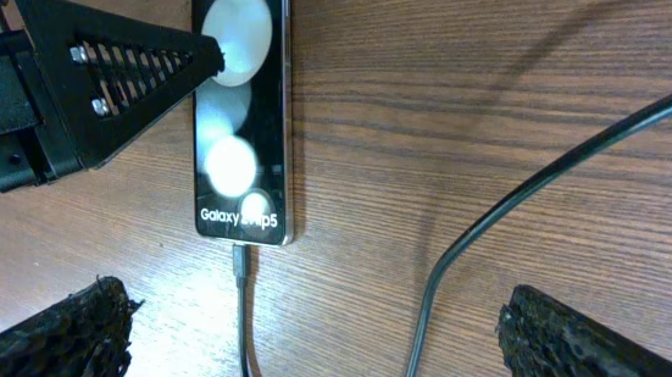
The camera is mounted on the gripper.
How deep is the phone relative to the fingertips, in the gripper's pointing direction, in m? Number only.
0.116

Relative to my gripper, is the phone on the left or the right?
left

